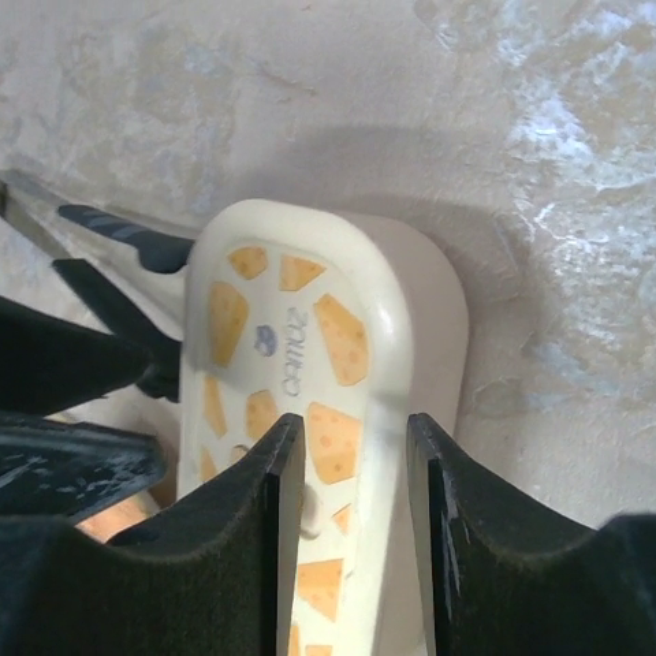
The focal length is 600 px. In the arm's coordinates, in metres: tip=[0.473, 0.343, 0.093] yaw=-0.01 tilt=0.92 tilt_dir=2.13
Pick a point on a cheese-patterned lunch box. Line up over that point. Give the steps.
Cheese-patterned lunch box: pixel (325, 321)
Spot straight below the gripper: (459, 404)
Gap right in the picture: about -0.023 m
Gap up in the picture: about 0.028 m
Picture right, in the arm's axes = (cos(yaw), sin(yaw)) = (cos(-0.01), sin(-0.01)) = (1.000, -0.010)
Picture up, in the arm's axes = (-sin(yaw), cos(yaw)) = (0.010, 1.000)
Move = gap right * picture right + gap up * picture up = -0.023 * (1.000, -0.010) + 0.028 * (0.010, 1.000) = (-0.023, 0.028) m
New position = tip + move = (0.473, 0.343) + (-0.023, 0.028) = (0.450, 0.371) m
Distance to move = sqrt((-0.023)^2 + 0.028^2) = 0.036 m
Lined up already (within 0.02 m)? 0.036 >= 0.02, so no
